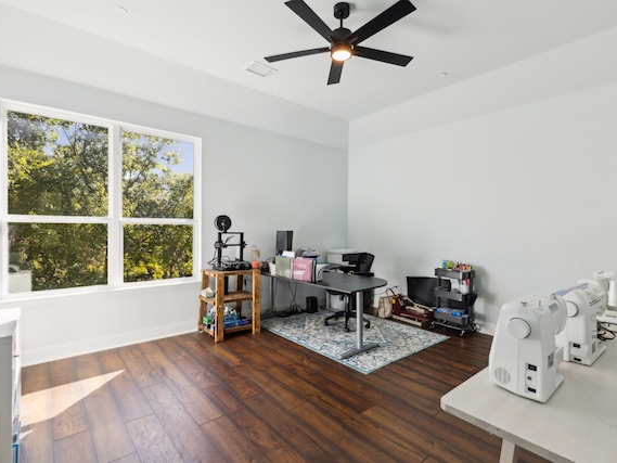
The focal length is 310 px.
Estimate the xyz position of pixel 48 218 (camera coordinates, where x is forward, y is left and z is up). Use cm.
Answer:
(313, 256, 13)

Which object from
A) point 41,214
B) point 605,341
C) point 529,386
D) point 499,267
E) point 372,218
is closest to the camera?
point 529,386

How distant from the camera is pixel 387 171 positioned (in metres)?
5.02

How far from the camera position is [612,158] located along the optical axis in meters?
3.00

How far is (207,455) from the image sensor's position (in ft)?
6.03

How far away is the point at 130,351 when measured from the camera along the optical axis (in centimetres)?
331

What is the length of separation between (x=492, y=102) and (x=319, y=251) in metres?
3.18

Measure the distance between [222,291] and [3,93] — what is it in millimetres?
2723

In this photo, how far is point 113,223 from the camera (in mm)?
3494

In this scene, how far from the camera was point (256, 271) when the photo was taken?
3903mm

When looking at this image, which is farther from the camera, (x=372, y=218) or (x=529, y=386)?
(x=372, y=218)

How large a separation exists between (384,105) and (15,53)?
3.90m

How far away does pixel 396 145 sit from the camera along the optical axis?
16.0 ft

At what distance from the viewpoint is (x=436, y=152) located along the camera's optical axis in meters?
4.39

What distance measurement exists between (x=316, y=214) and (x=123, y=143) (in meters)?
2.85

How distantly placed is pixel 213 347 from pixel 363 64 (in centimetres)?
341

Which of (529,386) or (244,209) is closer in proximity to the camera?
(529,386)

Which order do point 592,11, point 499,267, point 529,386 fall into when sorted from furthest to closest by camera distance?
point 499,267 > point 592,11 > point 529,386

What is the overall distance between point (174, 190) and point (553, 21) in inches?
161

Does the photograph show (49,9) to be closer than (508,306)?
No

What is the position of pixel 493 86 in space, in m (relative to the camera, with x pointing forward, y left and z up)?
(3.41, -2.05, 1.61)

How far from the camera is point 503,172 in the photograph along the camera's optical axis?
374 cm

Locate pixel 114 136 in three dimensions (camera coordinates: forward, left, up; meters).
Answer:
(3.48, 2.13, 1.05)
